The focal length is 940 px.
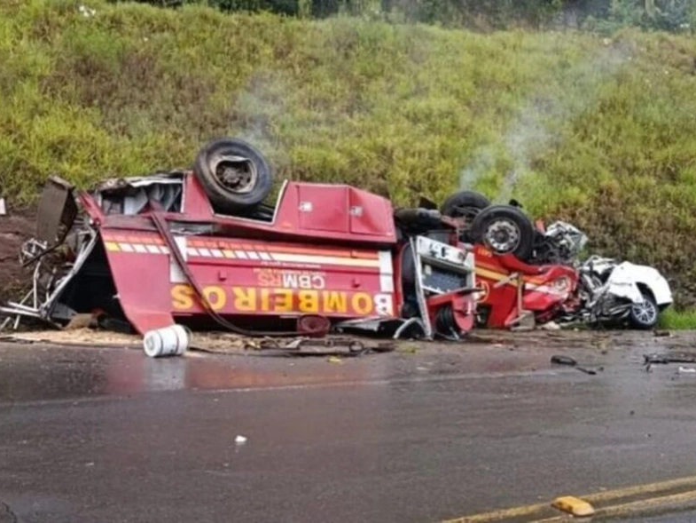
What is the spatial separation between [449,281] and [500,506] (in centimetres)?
813

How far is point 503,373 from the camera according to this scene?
820 centimetres

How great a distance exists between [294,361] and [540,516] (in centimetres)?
496

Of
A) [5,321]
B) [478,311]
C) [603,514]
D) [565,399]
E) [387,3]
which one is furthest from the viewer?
[387,3]

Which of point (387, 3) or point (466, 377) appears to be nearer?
point (466, 377)

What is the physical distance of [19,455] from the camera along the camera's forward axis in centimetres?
431

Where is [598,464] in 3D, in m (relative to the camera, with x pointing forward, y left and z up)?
(4.59, -1.23, -1.00)

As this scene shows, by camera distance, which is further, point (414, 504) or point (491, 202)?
point (491, 202)

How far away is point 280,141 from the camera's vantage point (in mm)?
17235

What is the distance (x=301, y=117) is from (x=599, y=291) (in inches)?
280

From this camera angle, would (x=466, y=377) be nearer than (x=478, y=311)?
Yes

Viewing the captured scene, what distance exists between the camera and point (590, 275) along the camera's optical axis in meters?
14.7

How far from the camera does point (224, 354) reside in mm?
8686

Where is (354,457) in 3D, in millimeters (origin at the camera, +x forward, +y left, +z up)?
(4574, -30, -957)

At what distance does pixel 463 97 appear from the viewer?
21954 mm

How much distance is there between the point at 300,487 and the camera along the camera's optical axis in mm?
3987

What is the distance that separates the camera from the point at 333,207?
1089cm

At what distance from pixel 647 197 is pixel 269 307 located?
11.5m

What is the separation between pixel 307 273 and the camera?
10655 mm

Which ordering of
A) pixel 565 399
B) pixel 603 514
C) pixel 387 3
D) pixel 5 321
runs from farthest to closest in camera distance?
pixel 387 3
pixel 5 321
pixel 565 399
pixel 603 514

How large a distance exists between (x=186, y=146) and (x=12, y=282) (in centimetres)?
533

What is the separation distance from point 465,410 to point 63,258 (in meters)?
6.37

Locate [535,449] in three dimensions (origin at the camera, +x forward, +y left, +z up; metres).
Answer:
(4.91, -0.98, -0.99)
